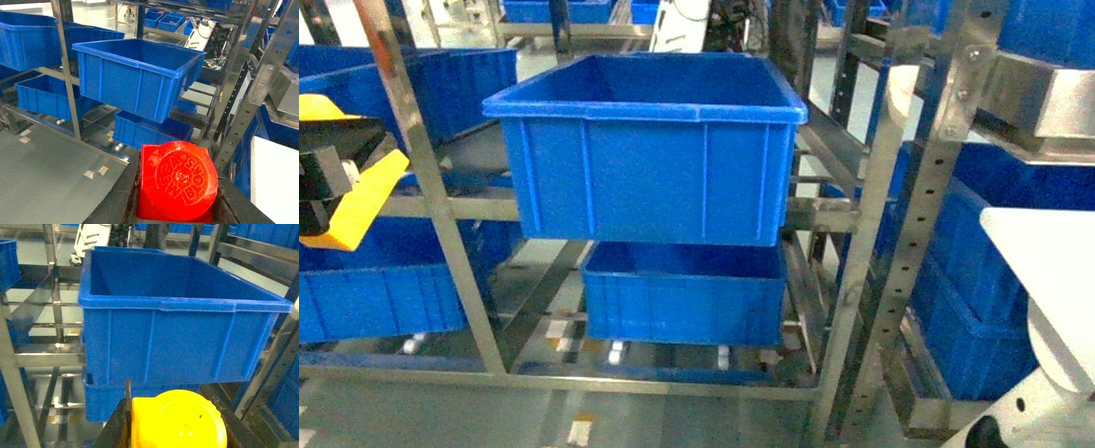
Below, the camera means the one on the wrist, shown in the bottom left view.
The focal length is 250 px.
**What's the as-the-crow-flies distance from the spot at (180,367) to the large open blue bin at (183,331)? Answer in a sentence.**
The actual distance between the spot at (180,367) and the large open blue bin at (183,331) is close to 7.6 cm.

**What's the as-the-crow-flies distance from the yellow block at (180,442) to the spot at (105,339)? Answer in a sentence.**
Measured in 3D, the distance from the yellow block at (180,442) to the spot at (105,339) is 33.8 cm.

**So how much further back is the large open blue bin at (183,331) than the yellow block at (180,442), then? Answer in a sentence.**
In this image, the large open blue bin at (183,331) is behind the yellow block at (180,442) by roughly 34.5 cm.

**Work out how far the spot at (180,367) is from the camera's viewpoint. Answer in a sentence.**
From the lens, the spot at (180,367) is about 45.0 cm away.

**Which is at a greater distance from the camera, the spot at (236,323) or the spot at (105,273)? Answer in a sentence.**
Of the spot at (236,323) and the spot at (105,273), the more distant from the viewpoint is the spot at (105,273).

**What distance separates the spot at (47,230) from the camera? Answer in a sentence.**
In this image, the depth of the spot at (47,230) is roughly 106.1 cm.

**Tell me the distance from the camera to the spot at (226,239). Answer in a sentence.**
The spot at (226,239) has a depth from the camera of 116.9 cm.

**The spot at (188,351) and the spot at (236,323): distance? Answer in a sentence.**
The actual distance between the spot at (188,351) and the spot at (236,323) is close to 9.3 cm.

